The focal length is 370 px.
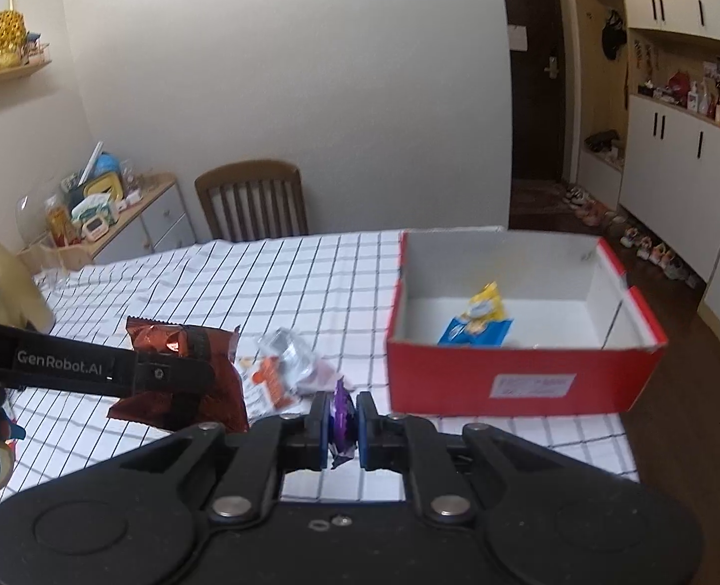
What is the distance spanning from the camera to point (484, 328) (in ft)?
1.315

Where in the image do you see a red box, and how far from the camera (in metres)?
[525,372], 0.306 metres

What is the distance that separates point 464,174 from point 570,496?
139.0cm

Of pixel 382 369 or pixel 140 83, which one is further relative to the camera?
pixel 140 83

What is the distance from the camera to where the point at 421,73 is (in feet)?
3.603

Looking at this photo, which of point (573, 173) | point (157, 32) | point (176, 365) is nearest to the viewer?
point (176, 365)

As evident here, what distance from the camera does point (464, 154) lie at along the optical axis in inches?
49.74

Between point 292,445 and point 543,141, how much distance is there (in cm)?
325.9

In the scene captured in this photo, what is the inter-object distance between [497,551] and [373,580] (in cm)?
1.9

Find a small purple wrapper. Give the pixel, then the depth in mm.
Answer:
[341, 415], 120 mm

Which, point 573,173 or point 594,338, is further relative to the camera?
point 573,173

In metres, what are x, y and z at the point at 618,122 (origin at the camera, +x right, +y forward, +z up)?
(2.041, 2.165, 1.363)

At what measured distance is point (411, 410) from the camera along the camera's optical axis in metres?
0.372

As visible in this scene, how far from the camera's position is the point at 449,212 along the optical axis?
140.1 cm

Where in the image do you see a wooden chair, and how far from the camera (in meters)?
(252,198), 1.334 meters

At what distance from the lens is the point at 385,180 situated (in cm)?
133.1

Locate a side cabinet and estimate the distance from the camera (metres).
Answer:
[117,218], 0.991 metres

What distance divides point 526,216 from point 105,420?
2627 millimetres

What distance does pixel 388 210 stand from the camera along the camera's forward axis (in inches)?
55.09

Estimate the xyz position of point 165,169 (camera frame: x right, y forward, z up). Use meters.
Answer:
(-0.766, 1.276, 0.502)

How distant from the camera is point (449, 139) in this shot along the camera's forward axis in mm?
1234
